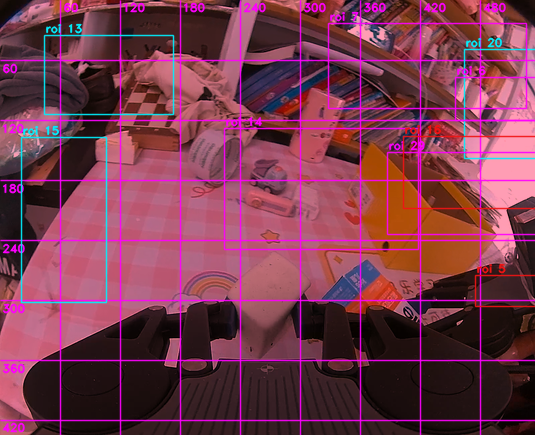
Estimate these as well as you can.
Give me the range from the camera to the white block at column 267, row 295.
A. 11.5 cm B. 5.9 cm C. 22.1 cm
A
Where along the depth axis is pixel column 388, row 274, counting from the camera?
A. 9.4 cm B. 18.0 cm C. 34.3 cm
C
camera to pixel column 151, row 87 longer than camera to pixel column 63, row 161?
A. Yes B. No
A
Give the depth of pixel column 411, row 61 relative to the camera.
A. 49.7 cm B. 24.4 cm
A
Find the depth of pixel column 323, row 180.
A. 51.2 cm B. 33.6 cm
A
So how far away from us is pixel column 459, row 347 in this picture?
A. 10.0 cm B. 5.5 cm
B
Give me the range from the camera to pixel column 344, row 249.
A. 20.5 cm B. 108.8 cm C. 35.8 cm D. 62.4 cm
C
